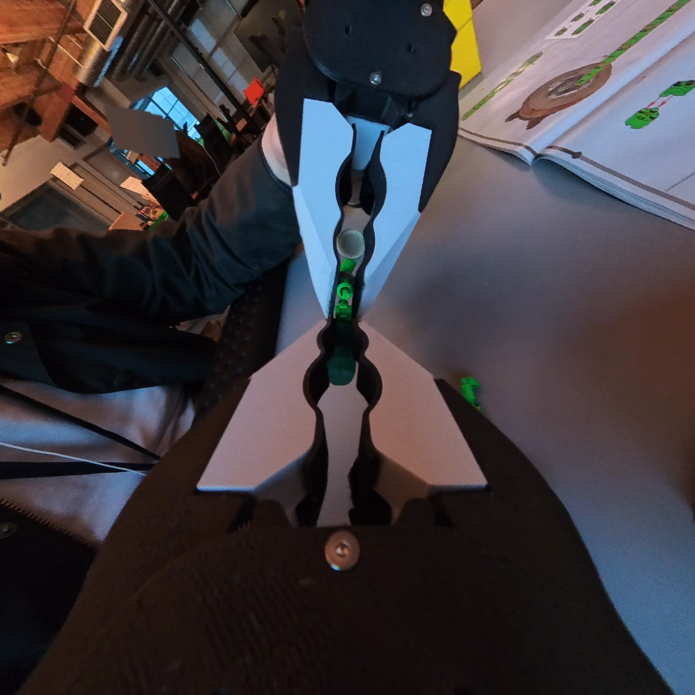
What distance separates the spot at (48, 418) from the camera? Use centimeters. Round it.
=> Roughly 28 centimeters.
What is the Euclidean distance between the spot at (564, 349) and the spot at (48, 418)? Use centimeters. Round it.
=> Roughly 42 centimeters.
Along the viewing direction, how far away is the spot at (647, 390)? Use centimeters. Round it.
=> Roughly 11 centimeters.
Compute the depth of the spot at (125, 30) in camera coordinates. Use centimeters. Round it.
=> Roughly 439 centimeters.
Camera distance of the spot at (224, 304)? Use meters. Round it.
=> Roughly 0.42 meters.
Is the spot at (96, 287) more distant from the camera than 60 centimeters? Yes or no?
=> No.
